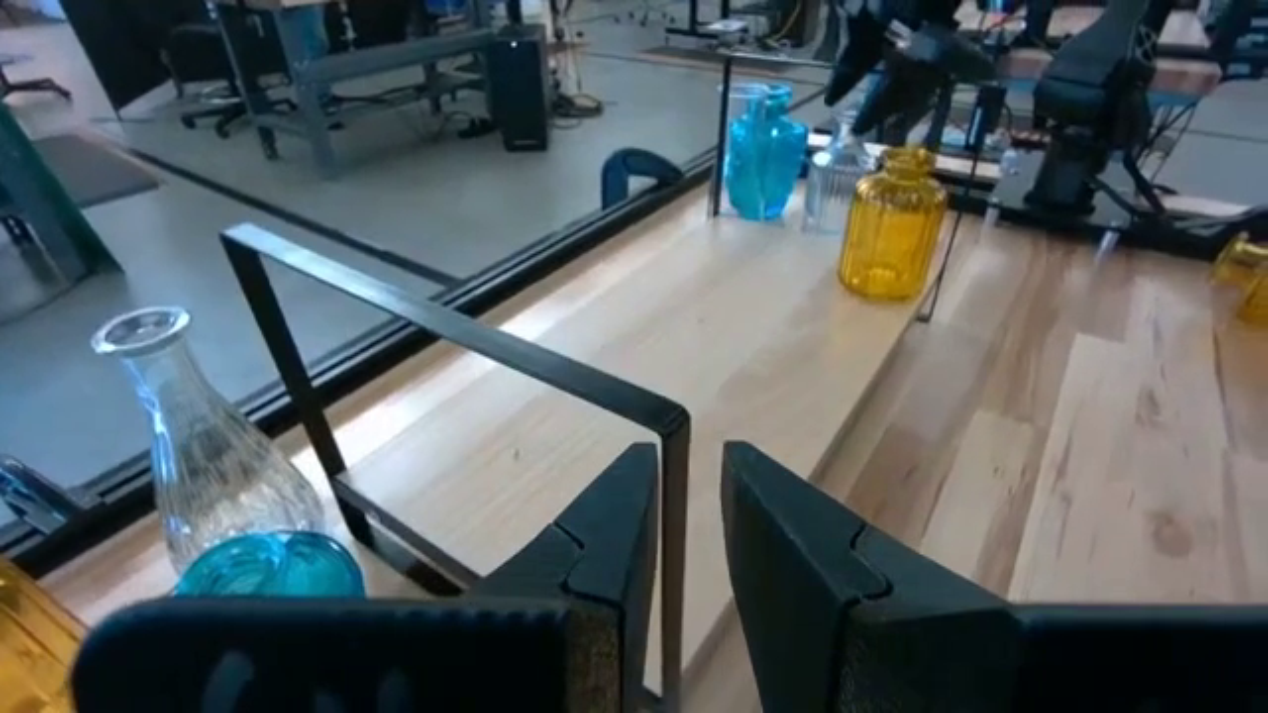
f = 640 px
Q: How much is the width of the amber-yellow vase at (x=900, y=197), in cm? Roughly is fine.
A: About 6 cm.
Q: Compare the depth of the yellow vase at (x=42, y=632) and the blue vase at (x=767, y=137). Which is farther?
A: The blue vase, by depth.
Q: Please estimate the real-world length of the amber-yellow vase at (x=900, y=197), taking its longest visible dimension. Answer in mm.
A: I'd put the amber-yellow vase at (x=900, y=197) at 103 mm.
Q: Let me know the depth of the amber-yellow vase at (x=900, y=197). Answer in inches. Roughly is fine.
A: The depth is 17 in.
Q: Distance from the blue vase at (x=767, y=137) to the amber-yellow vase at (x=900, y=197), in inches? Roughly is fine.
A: 9 in
